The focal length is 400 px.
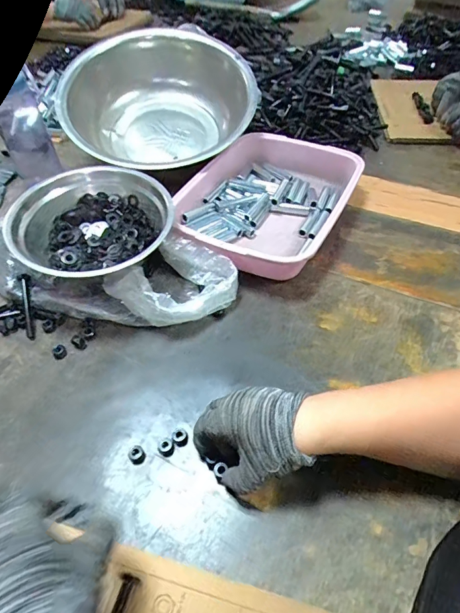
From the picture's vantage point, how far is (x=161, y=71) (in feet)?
2.523

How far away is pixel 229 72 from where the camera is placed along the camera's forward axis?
73.7 cm

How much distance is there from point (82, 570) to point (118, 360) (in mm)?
270

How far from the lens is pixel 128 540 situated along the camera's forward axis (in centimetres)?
36.2

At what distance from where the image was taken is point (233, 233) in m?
0.632

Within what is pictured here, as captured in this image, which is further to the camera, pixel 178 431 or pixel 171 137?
pixel 171 137

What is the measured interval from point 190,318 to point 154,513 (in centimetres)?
22.6

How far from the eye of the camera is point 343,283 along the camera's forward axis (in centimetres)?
56.9

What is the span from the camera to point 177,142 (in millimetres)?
819

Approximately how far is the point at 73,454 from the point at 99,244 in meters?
0.288

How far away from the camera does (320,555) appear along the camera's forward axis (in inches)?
14.01

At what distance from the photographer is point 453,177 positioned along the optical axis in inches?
29.75

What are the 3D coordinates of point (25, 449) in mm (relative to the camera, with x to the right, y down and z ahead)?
(-214, 150, 416)

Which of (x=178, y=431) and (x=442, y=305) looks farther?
(x=442, y=305)

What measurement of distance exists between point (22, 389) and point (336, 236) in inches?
19.48

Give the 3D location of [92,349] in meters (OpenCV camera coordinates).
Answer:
(-0.177, 0.055, 0.513)

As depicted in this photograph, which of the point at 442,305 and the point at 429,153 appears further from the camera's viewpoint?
the point at 429,153

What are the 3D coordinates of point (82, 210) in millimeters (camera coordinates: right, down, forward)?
(-222, -144, 597)

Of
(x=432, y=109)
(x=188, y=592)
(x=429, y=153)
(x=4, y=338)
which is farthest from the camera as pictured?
(x=432, y=109)

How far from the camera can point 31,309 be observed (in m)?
0.546

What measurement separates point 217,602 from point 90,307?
1.196 feet

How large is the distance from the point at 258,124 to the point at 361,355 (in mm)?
628

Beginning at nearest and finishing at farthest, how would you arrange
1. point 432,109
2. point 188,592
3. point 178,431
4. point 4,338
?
1. point 188,592
2. point 178,431
3. point 4,338
4. point 432,109
